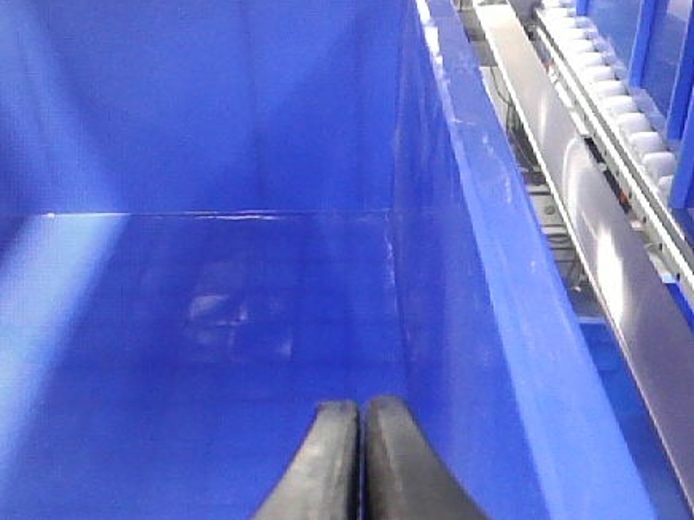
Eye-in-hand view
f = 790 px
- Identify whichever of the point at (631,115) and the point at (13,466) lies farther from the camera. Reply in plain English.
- The point at (631,115) is the farther one.
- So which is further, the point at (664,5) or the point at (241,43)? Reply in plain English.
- The point at (664,5), by depth.
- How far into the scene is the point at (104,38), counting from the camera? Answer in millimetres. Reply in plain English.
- It's 474 mm away.
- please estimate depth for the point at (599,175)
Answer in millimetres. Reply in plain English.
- Its depth is about 521 mm.
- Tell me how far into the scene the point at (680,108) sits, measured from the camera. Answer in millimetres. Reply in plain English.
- I'd say 578 mm.
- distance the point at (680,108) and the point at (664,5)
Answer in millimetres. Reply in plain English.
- Close to 89 mm.
